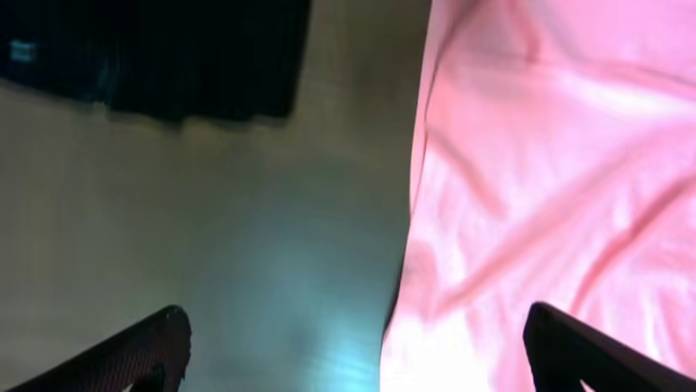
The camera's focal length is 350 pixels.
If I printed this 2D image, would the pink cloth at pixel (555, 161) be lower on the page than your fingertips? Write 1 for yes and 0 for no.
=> 0
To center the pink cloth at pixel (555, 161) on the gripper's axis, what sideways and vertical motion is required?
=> right 16.4 cm and down 2.7 cm
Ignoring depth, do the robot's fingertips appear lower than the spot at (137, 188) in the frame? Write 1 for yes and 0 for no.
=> 1
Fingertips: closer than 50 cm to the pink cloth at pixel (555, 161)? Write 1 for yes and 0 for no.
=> 1
